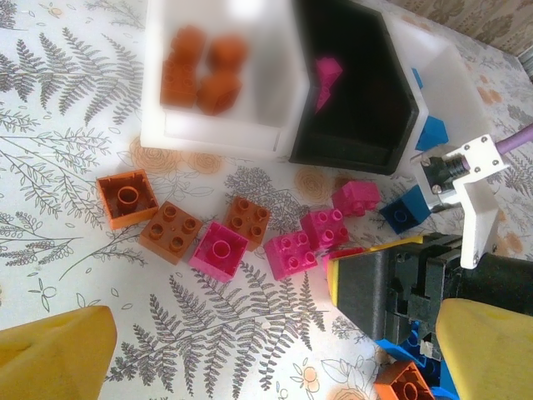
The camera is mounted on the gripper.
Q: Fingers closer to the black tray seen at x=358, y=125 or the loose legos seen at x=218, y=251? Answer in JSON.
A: {"answer": "loose legos"}
